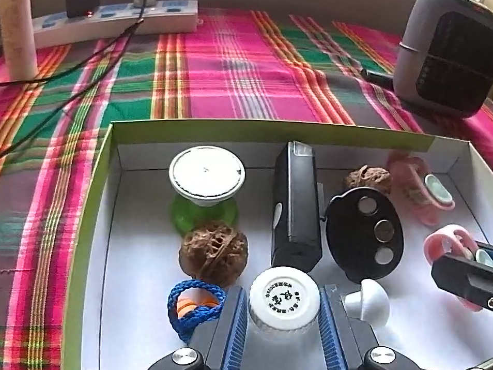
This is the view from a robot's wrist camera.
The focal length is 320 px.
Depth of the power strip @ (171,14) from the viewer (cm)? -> 30.1
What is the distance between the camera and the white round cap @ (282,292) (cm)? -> 11.5
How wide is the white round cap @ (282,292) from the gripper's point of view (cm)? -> 2.6
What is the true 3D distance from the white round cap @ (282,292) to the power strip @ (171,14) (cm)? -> 34.4
